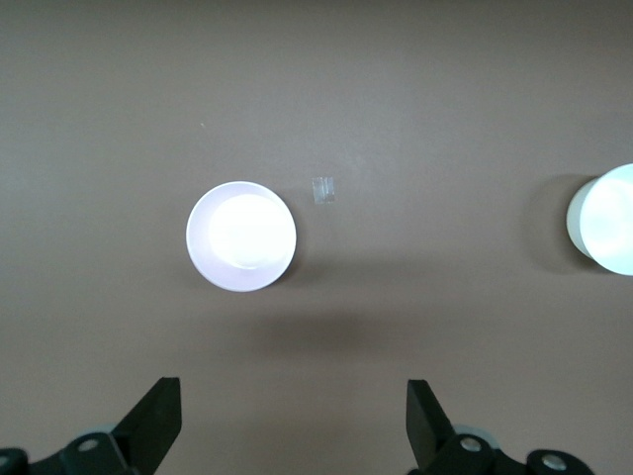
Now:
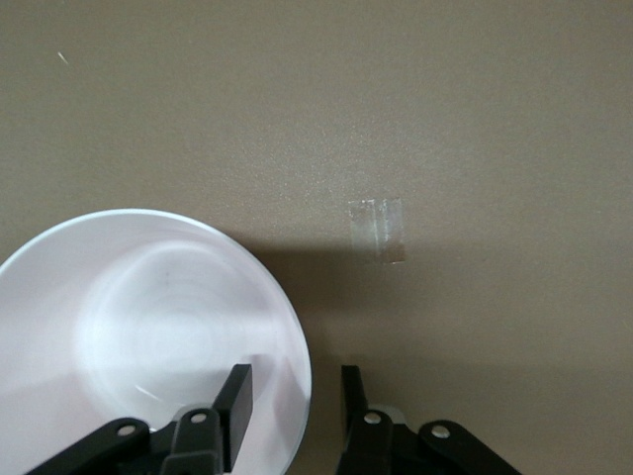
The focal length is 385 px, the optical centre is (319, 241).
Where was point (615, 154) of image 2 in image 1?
[418, 158]
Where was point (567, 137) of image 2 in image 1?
[398, 151]
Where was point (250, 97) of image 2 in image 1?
[274, 138]
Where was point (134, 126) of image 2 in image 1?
[229, 150]
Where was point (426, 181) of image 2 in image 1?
[342, 169]
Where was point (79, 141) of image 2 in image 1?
[209, 156]
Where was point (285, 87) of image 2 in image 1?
[287, 134]
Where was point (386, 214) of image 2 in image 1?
[327, 183]
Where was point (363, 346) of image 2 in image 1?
[318, 234]
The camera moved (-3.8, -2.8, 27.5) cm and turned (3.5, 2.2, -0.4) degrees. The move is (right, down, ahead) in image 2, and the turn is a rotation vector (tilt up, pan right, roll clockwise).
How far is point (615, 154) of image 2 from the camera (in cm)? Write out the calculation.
Match in image 1: (418, 158)
Lens distortion: small
Without the rotation = (418, 158) rotated by (-3.5, -2.2, 0.4) degrees = (402, 184)
Shift in x = 402 − 615 = -213 px
Pixels from centre = 402 − 319 = 83 px
Depth = (focal length × move right − pixels from centre × move ahead) / shift = (385 × (-3.8) − 83 × 27.5) / (-213) = (-1463 − 2282.5) / (-213) = -3745.5 / (-213) = 17.6 cm
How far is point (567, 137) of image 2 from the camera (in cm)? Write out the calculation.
Match in image 1: (398, 151)
Lens distortion: small
Without the rotation = (398, 151) rotated by (-3.5, -2.2, 0.4) degrees = (382, 177)
Shift in x = 382 − 567 = -185 px
Pixels from centre = 382 − 319 = 63 px
Depth = (focal length × move right − pixels from centre × move ahead) / shift = (385 × (-3.8) − 63 × 27.5) / (-185) = (-1463 − 1732.5) / (-185) = -3195.5 / (-185) = 17.3 cm
